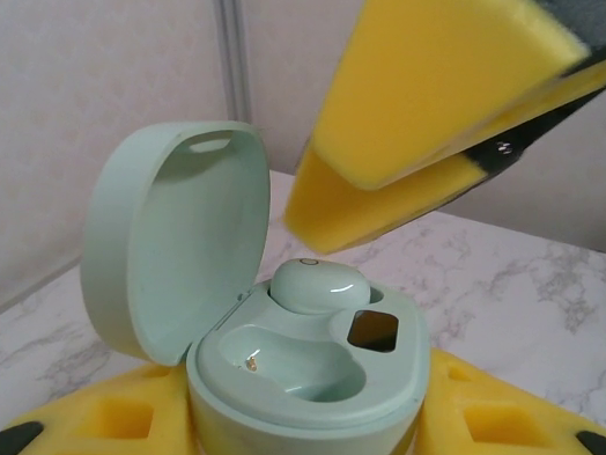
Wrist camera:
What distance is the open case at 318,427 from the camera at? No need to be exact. Approx. 0.06 m
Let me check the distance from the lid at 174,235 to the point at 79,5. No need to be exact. Approx. 0.62 m
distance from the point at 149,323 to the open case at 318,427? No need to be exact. Approx. 0.03 m
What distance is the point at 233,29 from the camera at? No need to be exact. Approx. 0.80 m
